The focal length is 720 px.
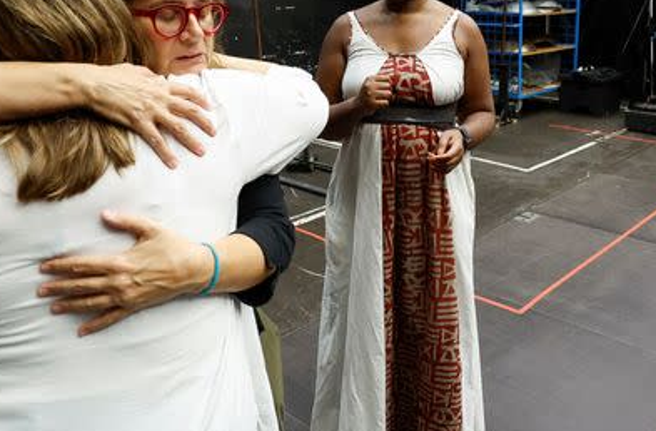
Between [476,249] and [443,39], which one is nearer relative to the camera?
[443,39]

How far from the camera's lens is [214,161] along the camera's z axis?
2.95 ft

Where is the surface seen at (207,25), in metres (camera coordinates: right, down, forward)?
(-0.19, -0.31, 1.17)

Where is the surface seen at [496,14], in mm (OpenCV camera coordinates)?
(1734, -2067, 7066)

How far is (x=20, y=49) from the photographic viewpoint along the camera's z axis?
2.80ft

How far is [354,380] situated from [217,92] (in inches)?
49.2

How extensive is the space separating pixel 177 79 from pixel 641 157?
559 centimetres

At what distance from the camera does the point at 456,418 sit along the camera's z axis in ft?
6.78

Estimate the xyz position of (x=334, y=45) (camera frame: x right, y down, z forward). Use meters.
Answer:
(0.02, -0.48, 2.01)

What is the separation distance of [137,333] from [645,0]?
8.09 meters

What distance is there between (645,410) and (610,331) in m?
0.59

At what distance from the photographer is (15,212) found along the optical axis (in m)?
0.79

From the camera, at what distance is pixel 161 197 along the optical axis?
858 mm

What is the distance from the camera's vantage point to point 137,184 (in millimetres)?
839

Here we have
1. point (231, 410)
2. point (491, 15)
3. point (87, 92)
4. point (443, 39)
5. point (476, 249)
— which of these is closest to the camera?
point (87, 92)

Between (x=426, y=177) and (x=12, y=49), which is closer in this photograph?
(x=12, y=49)

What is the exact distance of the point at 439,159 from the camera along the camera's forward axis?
5.98 feet

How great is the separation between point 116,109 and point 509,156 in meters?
5.37

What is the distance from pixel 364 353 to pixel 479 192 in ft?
10.5

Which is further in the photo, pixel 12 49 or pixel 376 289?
pixel 376 289

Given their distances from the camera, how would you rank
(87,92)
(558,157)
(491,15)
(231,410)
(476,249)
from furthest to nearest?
(491,15) > (558,157) > (476,249) > (231,410) > (87,92)

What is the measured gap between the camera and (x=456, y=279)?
1983 mm

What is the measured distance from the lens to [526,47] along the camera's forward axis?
284 inches
